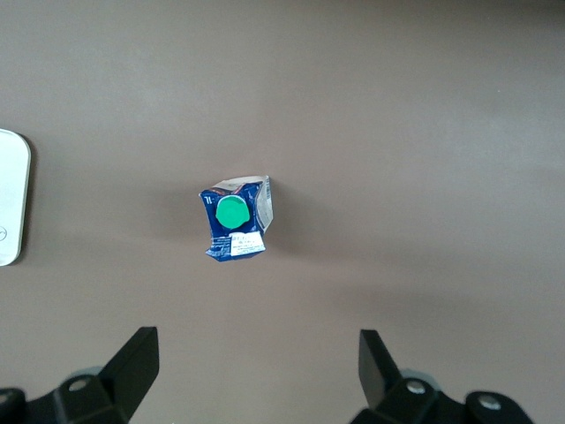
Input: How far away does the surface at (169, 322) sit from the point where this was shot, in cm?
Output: Roughly 58.2 cm.
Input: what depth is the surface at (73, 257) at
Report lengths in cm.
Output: Close to 56.3 cm.
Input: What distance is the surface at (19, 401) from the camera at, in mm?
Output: The camera is 110 mm from the surface at (19, 401).
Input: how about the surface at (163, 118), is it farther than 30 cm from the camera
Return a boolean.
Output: True
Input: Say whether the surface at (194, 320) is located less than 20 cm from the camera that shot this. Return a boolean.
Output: False
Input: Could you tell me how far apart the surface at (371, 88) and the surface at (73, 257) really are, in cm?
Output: The distance is about 55.0 cm.
